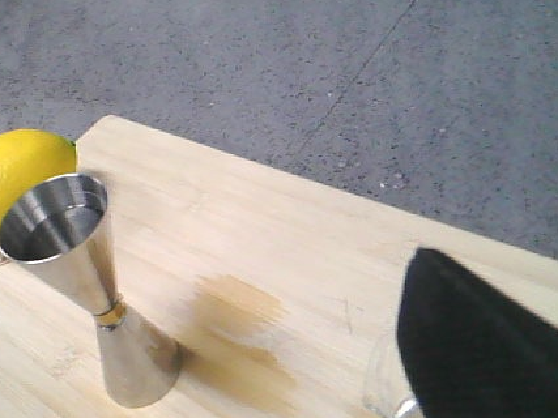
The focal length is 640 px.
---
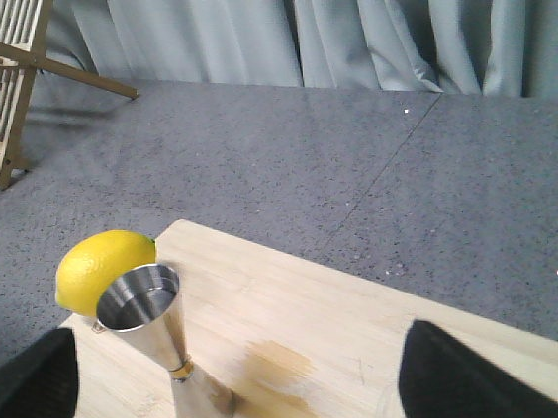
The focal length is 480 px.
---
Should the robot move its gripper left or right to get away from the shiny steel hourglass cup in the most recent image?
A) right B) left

A)

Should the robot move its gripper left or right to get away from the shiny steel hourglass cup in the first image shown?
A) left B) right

B)

